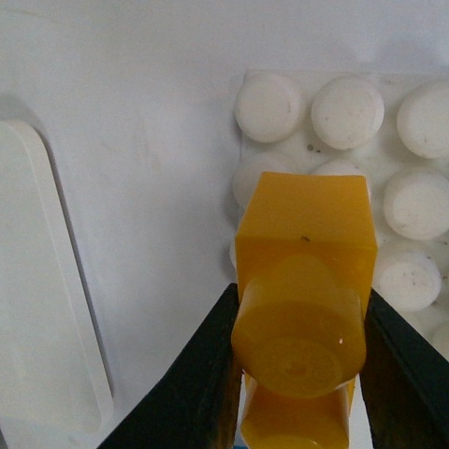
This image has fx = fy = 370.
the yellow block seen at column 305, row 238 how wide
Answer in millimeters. 30 mm
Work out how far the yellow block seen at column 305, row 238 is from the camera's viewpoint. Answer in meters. 0.082 m
